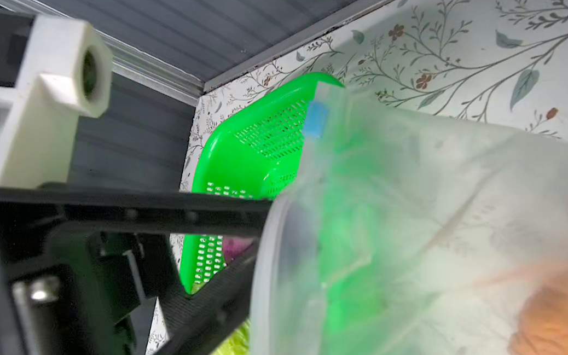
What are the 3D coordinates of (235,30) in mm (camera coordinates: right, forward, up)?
(-86, 627, 235)

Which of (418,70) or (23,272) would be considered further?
(418,70)

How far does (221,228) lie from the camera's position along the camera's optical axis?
0.100 metres

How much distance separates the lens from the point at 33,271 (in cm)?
8.0

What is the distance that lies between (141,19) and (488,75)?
556mm

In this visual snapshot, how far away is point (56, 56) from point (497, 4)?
357 mm

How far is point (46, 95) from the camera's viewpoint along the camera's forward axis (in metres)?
0.140

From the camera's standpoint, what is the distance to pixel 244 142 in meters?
0.485

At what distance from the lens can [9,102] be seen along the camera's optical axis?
5.13 inches

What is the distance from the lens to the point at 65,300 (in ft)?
0.282

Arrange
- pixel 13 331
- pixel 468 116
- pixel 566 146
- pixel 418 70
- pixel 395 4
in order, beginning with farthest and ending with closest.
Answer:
1. pixel 395 4
2. pixel 418 70
3. pixel 468 116
4. pixel 566 146
5. pixel 13 331

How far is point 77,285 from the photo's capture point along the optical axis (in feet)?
0.285

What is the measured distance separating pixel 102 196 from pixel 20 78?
7.9 cm

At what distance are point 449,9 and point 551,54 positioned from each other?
112mm

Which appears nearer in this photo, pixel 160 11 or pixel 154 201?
pixel 154 201

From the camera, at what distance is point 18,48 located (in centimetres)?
13.4

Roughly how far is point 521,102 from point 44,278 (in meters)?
0.338

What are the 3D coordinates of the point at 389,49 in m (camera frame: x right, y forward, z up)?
(0.116, 0.422, 0.134)

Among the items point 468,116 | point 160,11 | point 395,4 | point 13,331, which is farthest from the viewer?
point 160,11

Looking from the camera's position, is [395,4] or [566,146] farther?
[395,4]

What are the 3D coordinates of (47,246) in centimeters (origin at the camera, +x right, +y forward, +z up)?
(-5.6, 8.3, -1.5)

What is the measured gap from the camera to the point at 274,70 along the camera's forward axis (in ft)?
1.942

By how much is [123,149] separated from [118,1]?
27.1 cm
